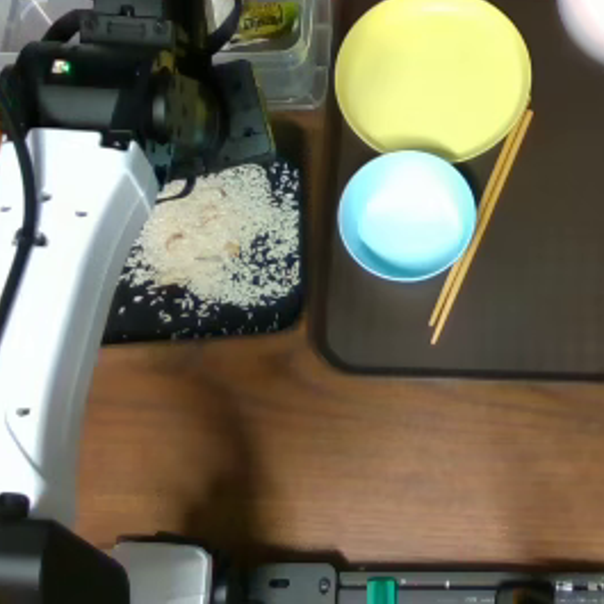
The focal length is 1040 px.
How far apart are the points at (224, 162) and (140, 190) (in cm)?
18.5
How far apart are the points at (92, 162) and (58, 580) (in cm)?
18.3
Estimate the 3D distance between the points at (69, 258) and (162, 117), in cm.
9.1
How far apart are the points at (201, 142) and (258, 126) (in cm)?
5.9
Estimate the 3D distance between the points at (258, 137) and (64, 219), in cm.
22.8
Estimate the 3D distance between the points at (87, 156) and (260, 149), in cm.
20.7
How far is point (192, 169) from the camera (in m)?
0.690
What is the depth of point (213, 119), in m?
0.645
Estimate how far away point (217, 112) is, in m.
0.656
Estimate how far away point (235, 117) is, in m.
0.688
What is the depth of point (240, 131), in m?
0.688
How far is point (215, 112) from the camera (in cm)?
65.1
